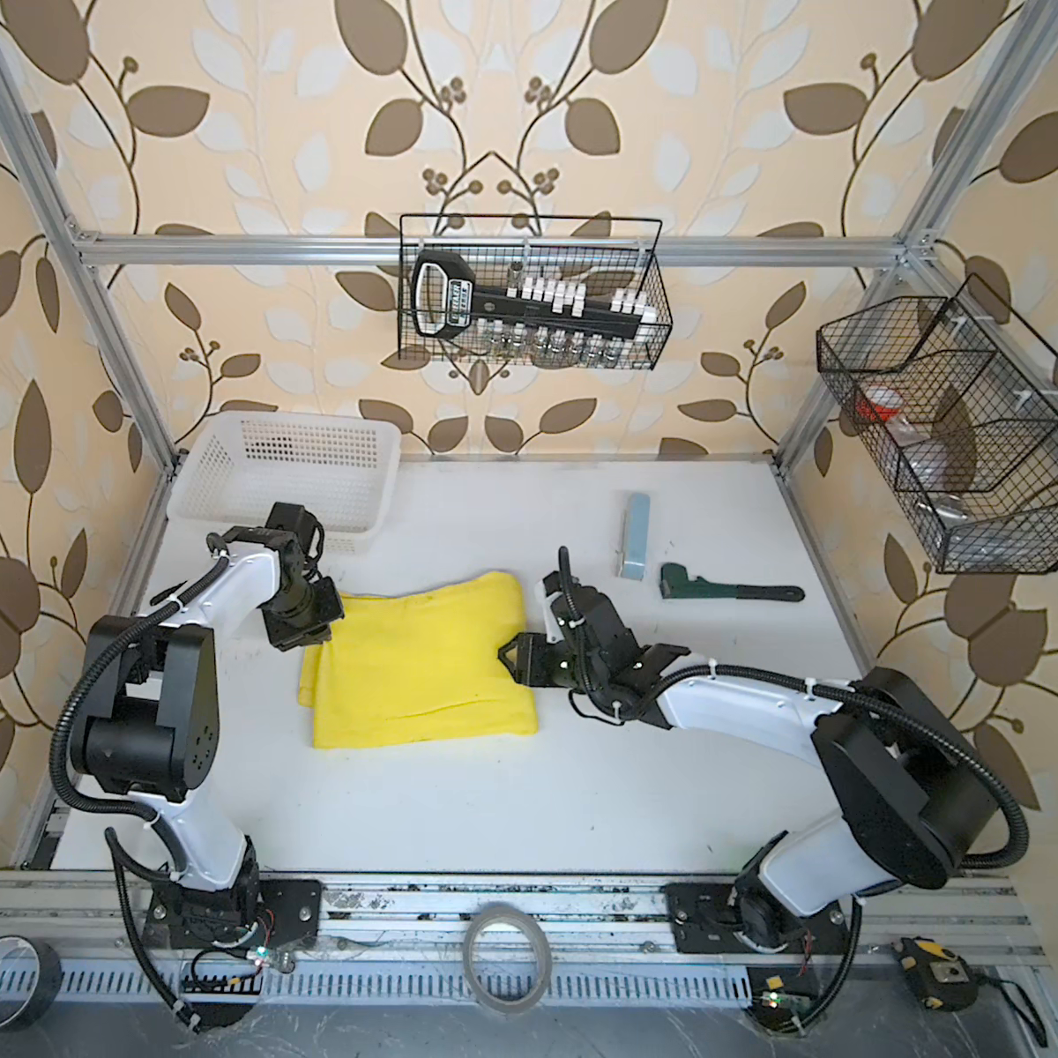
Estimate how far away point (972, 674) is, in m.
0.84
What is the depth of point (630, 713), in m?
0.65
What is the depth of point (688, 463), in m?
1.23
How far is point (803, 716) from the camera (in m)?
0.50
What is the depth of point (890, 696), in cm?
47.7
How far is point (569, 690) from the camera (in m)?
0.80
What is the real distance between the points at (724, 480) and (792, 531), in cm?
14.8
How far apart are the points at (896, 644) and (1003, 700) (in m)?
0.19
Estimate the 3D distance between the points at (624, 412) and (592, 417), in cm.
5.7
